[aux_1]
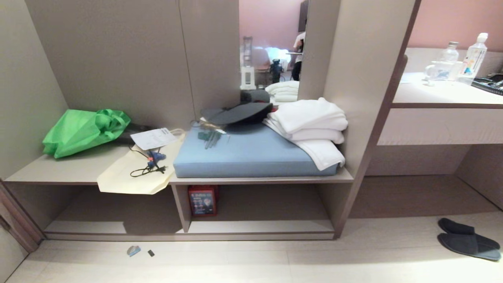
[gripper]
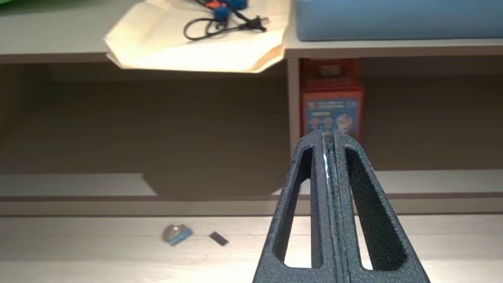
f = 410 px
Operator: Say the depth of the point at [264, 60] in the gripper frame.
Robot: ~652 mm
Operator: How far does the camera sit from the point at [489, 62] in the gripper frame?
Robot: ~1173 mm
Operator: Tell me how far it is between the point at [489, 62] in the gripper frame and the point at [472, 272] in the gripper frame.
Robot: ~686 mm
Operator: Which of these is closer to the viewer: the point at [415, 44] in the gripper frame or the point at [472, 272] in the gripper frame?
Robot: the point at [415, 44] in the gripper frame
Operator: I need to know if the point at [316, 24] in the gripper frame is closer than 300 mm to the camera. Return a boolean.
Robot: false
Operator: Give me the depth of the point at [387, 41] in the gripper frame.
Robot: ~685 mm
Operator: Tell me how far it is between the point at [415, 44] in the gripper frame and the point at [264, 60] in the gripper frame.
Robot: ~256 mm
